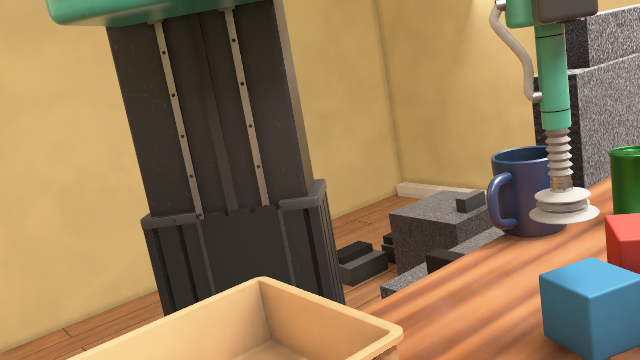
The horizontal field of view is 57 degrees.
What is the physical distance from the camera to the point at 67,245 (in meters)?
2.875

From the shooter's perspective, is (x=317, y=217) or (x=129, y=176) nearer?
(x=317, y=217)

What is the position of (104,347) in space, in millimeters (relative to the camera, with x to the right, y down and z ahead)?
(-151, 117, 414)

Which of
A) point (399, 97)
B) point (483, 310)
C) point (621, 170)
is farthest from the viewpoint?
point (399, 97)

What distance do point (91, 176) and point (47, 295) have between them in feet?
1.982

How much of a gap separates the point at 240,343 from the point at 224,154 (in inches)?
16.55

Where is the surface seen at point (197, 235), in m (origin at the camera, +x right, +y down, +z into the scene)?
(-0.185, 0.084, 0.892)

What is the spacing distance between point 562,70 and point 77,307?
2970mm

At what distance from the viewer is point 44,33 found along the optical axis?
274.4 centimetres

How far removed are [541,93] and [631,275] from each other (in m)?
0.141

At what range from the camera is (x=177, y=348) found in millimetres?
447

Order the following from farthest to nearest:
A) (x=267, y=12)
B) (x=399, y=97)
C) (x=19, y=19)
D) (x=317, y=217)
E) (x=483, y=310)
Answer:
(x=399, y=97) → (x=19, y=19) → (x=317, y=217) → (x=267, y=12) → (x=483, y=310)

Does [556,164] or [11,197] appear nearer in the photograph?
[556,164]

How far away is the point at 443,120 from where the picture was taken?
379.7cm

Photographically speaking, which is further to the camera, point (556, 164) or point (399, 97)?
point (399, 97)

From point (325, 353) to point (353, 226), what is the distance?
3243mm

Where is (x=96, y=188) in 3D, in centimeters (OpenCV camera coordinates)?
(-111.1, 4.2, 294.0)

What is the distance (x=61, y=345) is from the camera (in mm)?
2695

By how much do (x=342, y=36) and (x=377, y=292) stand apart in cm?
185.0

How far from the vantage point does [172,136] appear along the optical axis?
2.834 ft

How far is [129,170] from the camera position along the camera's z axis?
3.036 metres

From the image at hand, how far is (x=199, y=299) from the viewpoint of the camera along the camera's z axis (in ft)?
3.010

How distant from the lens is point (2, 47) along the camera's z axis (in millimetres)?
2643
